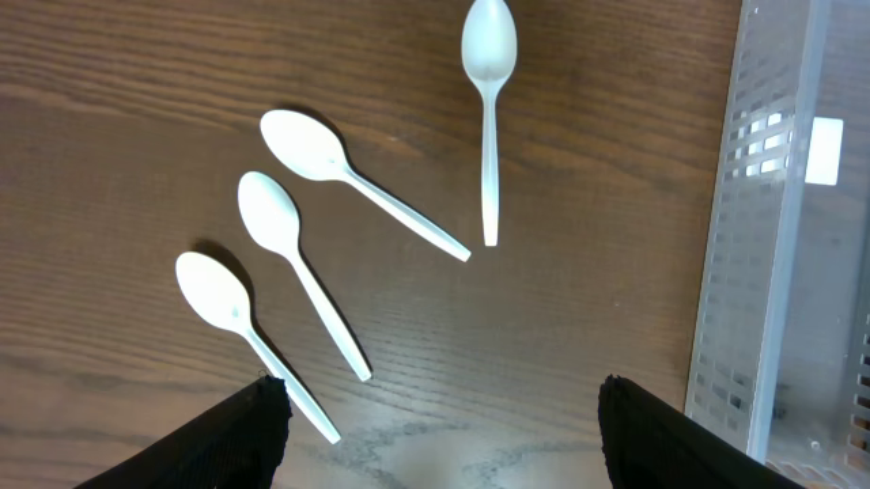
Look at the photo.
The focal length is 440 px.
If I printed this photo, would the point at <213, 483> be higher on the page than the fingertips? No.
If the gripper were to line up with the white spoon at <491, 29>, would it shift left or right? Should be right.
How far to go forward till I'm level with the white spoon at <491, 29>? 25.6 centimeters more.
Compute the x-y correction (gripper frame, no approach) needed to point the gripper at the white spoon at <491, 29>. Move the gripper 3.5 centimeters right and 7.3 centimeters up.
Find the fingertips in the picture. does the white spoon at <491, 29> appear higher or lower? In the picture, the white spoon at <491, 29> appears higher than the fingertips.
